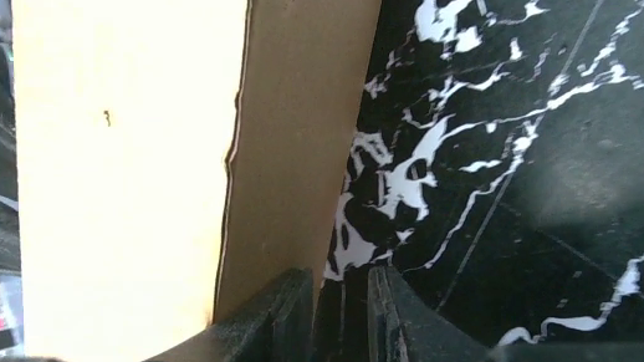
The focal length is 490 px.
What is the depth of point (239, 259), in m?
0.11
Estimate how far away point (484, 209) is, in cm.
14.3
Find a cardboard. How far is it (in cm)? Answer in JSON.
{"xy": [153, 24], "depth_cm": 8.6}
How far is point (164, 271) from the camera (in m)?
0.10
